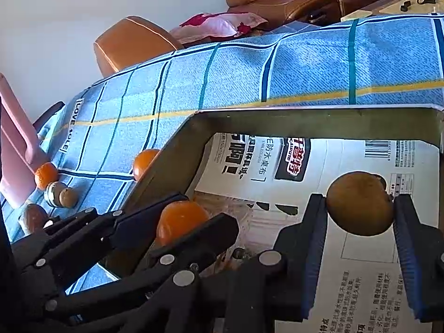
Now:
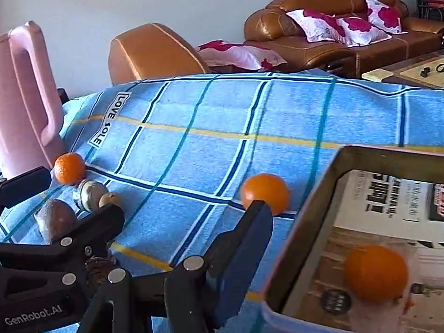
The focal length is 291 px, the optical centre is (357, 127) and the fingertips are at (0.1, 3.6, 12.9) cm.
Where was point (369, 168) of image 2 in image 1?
[227, 130]
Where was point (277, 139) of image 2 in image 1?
[172, 113]
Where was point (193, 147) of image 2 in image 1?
[121, 134]
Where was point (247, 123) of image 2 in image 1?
[153, 104]
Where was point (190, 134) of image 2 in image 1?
[119, 123]
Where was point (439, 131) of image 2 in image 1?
[304, 77]
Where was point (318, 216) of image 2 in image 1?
[182, 181]
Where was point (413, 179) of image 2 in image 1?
[266, 135]
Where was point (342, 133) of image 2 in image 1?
[217, 97]
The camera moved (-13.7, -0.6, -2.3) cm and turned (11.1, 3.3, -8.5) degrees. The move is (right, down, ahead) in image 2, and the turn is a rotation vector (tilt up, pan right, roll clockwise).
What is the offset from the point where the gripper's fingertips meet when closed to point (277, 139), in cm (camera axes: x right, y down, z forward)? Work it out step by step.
In image 1: (172, 113)
Lens distortion: too large to triangulate
Estimated depth: about 28.1 cm
Right of the camera: about -7.9 cm
Down from the camera: about 1.2 cm
From the fingertips = (right, down, depth) - fingertips = (-7.9, 1.2, 28.1) - (0.1, 3.6, 12.9) = (-8.0, -2.4, 15.2) cm
Would the fingertips close on that exact spot? no
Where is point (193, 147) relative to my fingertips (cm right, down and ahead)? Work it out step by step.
In image 1: (121, 134)
Lens distortion: too large to triangulate
Estimated depth: about 27.8 cm
Right of the camera: about -17.7 cm
Down from the camera: about 2.2 cm
From the fingertips = (right, down, depth) - fingertips = (-17.7, 2.2, 27.8) - (0.1, 3.6, 12.9) = (-17.8, -1.4, 14.9) cm
Would the fingertips close on that exact spot? no
